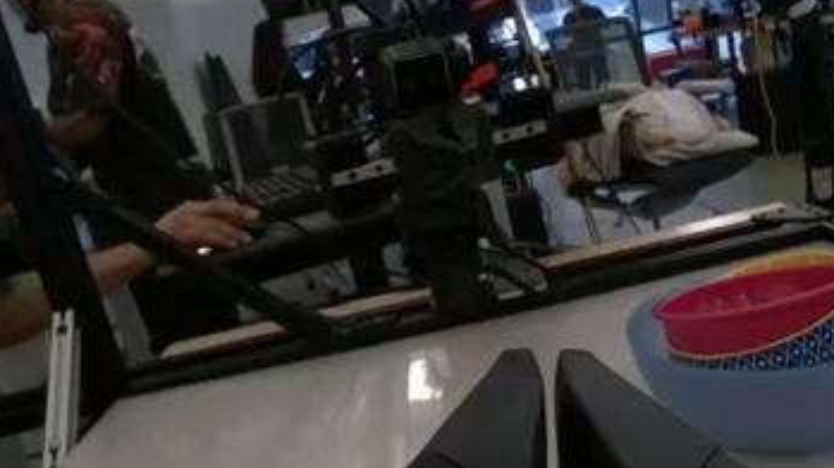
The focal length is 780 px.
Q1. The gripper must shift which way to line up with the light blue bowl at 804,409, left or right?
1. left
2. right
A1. 2

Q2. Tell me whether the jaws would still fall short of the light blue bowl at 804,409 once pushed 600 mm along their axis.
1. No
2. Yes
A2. 1

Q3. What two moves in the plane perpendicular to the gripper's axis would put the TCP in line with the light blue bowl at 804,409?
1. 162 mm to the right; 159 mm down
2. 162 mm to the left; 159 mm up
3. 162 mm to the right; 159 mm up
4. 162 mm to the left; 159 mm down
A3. 1

